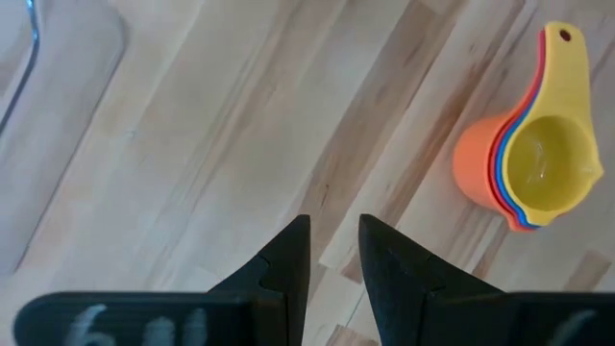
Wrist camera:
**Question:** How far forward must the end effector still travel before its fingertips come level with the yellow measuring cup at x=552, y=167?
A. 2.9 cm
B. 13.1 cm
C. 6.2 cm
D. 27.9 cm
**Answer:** B

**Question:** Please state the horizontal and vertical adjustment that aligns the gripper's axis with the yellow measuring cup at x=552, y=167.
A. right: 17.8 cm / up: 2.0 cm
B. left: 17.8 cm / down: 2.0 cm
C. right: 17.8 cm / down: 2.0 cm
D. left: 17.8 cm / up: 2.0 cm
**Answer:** C

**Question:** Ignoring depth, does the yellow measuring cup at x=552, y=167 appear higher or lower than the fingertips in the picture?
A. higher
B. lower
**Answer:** A

